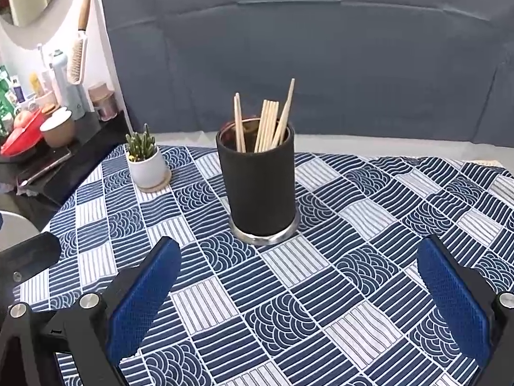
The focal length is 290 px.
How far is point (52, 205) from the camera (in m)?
0.491
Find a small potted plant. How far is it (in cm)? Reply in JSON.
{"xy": [148, 172], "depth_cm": 51.8}
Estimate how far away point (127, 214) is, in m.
0.486
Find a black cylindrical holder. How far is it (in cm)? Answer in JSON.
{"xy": [260, 182], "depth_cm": 37.9}
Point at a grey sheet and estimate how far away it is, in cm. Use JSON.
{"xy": [416, 4], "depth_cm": 49.2}
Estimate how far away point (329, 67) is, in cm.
59.7
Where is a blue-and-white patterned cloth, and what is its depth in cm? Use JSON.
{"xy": [270, 348], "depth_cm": 29.7}
